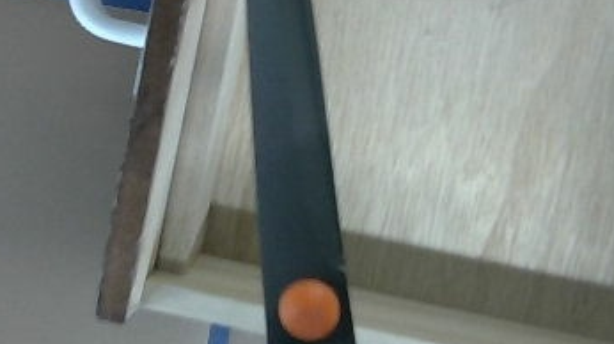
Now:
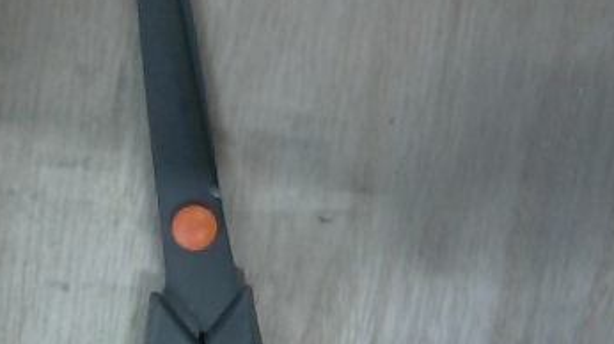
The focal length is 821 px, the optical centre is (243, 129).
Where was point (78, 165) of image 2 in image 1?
out of view
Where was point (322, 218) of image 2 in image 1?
out of view
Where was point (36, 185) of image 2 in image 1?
out of view
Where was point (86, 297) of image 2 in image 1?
out of view
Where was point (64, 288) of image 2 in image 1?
out of view
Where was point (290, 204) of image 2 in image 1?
out of view
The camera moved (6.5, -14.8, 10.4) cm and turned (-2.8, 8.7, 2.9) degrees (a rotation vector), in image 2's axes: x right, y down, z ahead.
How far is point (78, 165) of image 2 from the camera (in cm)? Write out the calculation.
Same point in image 1: out of view, so can't triangulate
Estimated depth ≈ 18.5 cm
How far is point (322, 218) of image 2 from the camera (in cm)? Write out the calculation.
Same point in image 1: out of view, so can't triangulate
Estimated depth ≈ 18.9 cm
